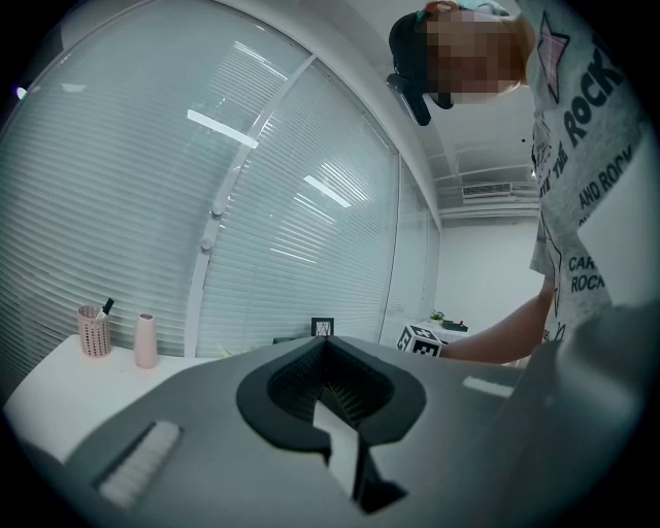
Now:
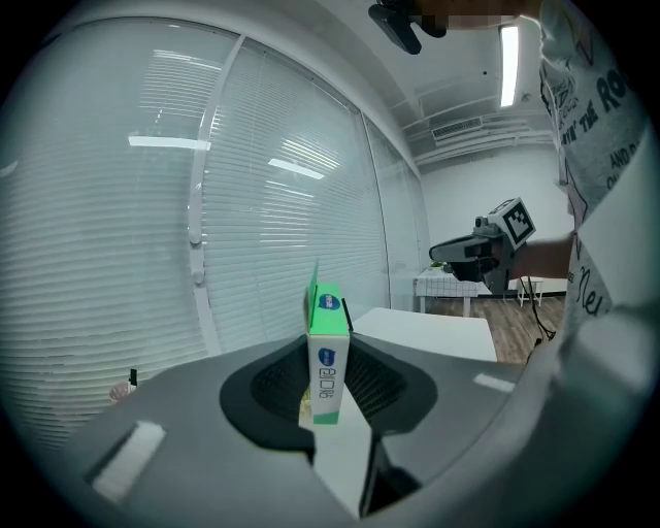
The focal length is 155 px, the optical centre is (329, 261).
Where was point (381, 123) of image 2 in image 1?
[415, 171]
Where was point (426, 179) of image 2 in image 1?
[446, 233]
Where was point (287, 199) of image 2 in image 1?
[309, 214]
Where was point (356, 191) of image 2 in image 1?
[375, 226]
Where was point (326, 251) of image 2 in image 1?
[330, 272]
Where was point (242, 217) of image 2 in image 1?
[264, 216]
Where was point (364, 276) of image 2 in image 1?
[360, 309]
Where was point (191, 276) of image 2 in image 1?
[199, 250]
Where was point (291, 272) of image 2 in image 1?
[291, 281]
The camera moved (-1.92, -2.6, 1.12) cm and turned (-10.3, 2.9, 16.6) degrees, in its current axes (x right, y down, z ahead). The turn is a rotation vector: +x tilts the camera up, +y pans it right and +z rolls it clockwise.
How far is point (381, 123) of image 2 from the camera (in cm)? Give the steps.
Same point in image 1: (415, 171)
Lens distortion: too large to triangulate
Depth ≈ 136.8 cm
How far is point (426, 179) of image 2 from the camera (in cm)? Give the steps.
Same point in image 1: (446, 233)
Lens distortion: too large to triangulate
Depth ≈ 271.1 cm
